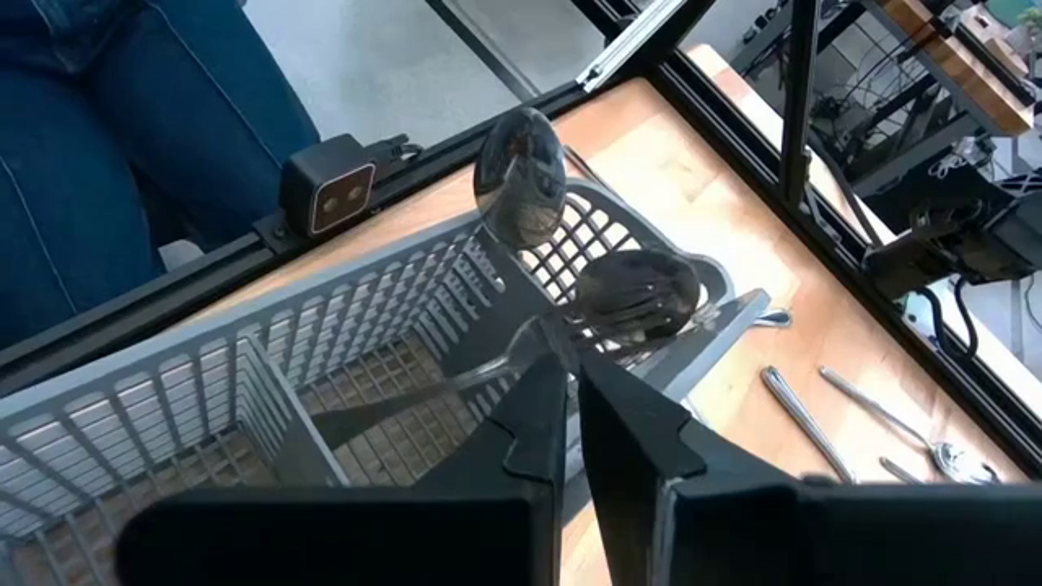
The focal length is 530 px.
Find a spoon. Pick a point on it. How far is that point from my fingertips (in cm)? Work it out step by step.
Where the fingertips would meet: pixel (571, 382), depth ≈ 10.9 cm
Spoon: pixel (521, 179), depth ≈ 19.6 cm
Forward = object depth − fingertip depth = 19.6 − 10.9 = 8.7 cm
Right of the fingertips ≈ -1.0 cm
Down from the fingertips ≈ -6.0 cm
Straight-line distance = √(forward² + right² + down²) = √(8.7² + (-1.0)² + (-6.0)²) = 10.6 cm
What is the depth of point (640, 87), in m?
0.592
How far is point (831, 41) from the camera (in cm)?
282.1
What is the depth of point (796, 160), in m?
0.554
